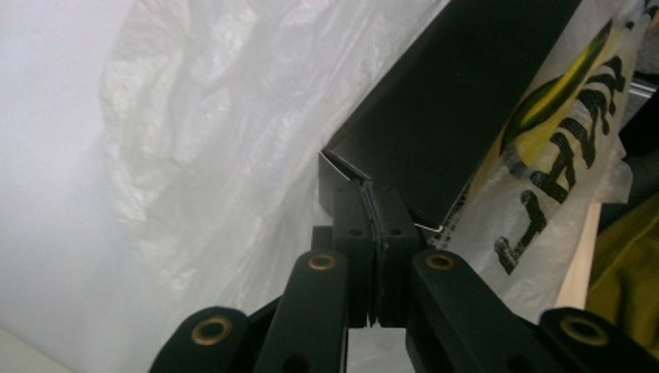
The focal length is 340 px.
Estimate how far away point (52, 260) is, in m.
0.157
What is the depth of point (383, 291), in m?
0.077
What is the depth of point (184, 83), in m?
0.202
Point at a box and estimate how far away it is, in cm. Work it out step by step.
Position in the image: (457, 100)
Edge pixels: (405, 53), (506, 117)
Apparent size = √((506 - 405)² + (117 - 53)²) = 120 px
Actual size ≈ 4.2 cm
Depth = focal length · actual size / apparent size = 340 · 4.2 / 120 = 11.9 cm
